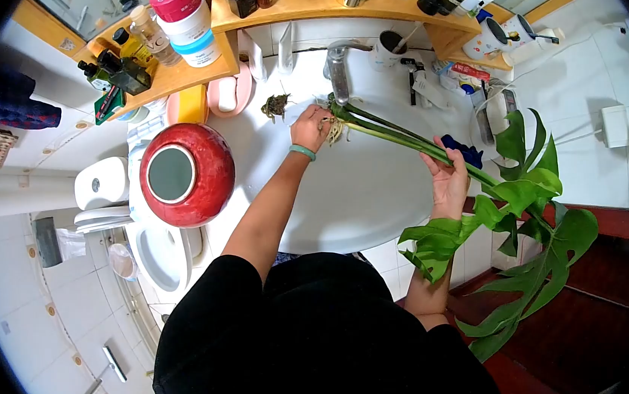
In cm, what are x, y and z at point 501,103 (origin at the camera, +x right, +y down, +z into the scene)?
(56.2, -27.8, 48.5)

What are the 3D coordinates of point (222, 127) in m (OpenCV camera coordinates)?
(-0.226, -0.168, 0.523)

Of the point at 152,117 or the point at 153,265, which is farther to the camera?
the point at 153,265

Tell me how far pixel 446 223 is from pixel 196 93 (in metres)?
0.596

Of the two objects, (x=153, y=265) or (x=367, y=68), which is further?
(x=153, y=265)

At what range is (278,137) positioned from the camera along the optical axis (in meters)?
0.610

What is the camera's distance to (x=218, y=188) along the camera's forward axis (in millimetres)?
401

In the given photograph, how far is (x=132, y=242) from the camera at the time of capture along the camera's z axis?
3.147ft

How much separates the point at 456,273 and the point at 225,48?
6.675 ft

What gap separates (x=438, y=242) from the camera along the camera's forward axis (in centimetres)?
30.7

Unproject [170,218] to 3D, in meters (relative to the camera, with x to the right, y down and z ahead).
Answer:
(-0.310, 0.048, 0.429)

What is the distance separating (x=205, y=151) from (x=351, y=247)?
1.300 feet

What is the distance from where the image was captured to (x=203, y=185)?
0.368 metres

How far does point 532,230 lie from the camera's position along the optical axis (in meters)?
0.364

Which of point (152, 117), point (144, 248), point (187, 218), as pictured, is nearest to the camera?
point (187, 218)

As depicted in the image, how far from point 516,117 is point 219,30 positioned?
1.952ft

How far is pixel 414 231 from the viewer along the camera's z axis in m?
0.355

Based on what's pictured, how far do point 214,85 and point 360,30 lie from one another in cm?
38.5

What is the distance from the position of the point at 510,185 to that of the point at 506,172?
35.8cm

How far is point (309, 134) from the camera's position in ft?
1.643

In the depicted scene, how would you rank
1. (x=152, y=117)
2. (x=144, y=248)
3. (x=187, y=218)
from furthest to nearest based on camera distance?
(x=144, y=248)
(x=152, y=117)
(x=187, y=218)

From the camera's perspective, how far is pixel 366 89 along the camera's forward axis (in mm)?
594

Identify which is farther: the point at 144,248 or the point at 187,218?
the point at 144,248
